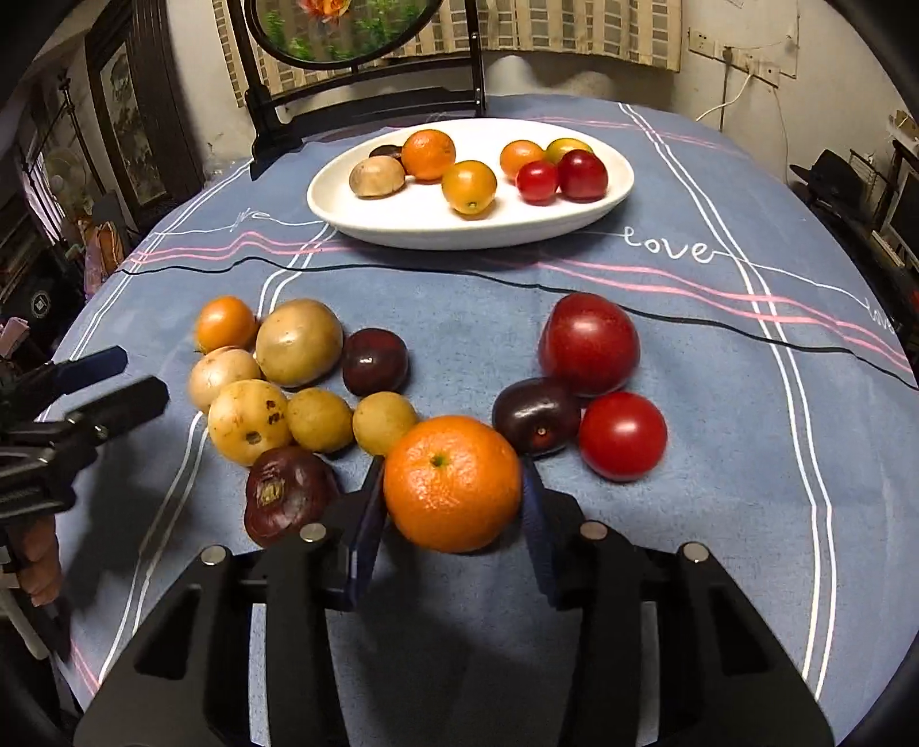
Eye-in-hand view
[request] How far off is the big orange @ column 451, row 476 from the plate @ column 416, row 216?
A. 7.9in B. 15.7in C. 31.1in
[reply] A
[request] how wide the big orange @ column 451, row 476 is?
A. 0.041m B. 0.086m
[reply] A
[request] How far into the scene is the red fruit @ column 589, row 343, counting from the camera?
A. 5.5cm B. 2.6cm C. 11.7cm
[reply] C
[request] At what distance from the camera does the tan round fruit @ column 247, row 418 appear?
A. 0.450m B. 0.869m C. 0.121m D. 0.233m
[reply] C
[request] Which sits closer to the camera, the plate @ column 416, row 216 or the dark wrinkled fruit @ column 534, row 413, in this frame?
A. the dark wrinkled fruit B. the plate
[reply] A
